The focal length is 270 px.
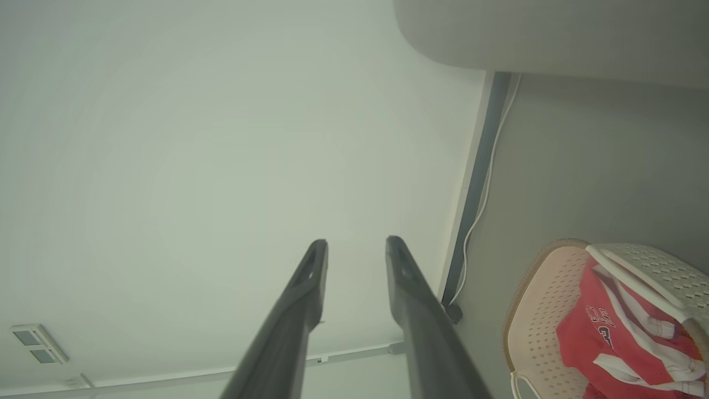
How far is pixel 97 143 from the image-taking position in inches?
21.77

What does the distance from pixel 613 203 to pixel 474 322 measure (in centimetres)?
55.1

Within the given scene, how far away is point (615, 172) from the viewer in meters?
0.424

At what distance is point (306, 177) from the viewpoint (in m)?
0.672

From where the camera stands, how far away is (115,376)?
85.1cm

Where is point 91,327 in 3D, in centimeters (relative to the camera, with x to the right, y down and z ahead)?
(-75.7, 30.8, 75.6)

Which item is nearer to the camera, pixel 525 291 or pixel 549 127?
pixel 525 291

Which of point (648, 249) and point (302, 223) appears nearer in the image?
point (648, 249)

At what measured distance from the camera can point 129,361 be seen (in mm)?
835

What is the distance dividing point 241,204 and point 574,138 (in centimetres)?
71.3

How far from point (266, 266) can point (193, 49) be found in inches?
20.75

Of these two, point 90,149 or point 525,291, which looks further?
point 90,149

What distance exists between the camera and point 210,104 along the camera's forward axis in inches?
22.15

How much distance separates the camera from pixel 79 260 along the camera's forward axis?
66.1cm

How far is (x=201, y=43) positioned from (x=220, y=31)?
0.042 m

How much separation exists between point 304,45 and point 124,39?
330mm

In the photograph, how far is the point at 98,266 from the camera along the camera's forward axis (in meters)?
0.677

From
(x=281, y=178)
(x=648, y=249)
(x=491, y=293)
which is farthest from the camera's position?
(x=491, y=293)

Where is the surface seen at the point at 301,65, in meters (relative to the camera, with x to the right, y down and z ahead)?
(-0.110, -0.322, 0.562)

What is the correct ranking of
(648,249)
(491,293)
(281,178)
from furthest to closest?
(491,293) > (281,178) > (648,249)

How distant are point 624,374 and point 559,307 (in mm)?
126

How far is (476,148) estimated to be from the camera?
2.364ft

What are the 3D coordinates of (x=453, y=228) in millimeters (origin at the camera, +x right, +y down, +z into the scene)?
(299, 23, 825)
